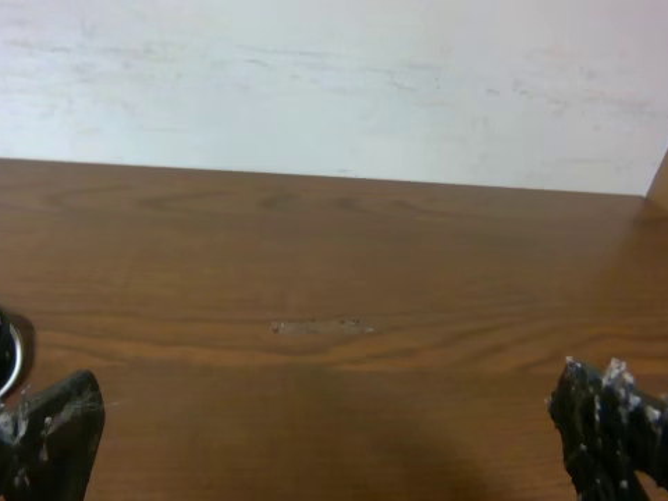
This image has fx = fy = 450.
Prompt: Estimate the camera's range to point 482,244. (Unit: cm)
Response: 50.6 cm.

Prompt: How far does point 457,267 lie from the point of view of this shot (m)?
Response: 0.459 m.

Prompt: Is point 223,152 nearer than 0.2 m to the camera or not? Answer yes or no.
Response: No.

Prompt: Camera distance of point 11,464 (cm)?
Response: 6.6 cm.

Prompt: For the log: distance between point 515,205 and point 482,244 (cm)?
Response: 13.4 cm.

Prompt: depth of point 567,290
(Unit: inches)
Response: 17.7 in.

